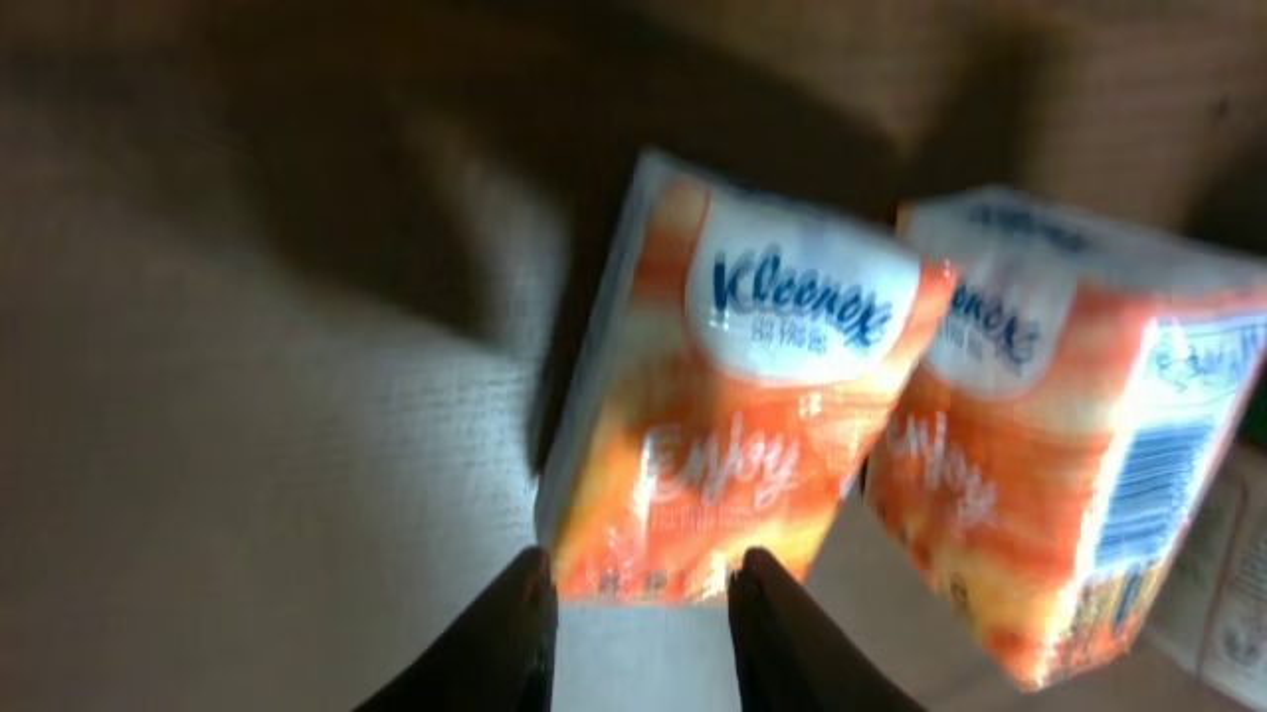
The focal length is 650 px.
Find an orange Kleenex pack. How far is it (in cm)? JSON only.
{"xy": [1050, 453], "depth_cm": 9.3}
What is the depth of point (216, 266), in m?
0.101
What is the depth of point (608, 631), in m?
0.155
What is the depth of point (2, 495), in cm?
11.0
